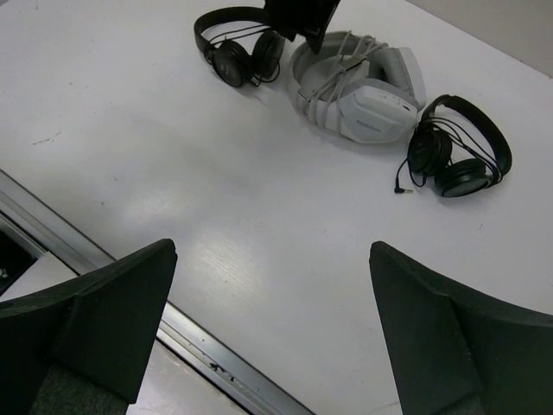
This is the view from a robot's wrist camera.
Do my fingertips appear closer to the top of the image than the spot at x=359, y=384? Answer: Yes.
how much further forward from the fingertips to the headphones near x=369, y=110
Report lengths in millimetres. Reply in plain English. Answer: Around 310 mm forward.
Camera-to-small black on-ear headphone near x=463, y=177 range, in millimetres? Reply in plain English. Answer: It's roughly 459 mm from the lens.
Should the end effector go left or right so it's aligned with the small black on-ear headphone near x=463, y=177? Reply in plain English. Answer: Going by the photo, right.
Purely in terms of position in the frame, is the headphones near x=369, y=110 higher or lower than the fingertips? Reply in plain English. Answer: In the frame, the headphones near x=369, y=110 appears higher than the fingertips.
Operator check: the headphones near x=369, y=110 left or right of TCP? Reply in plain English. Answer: right
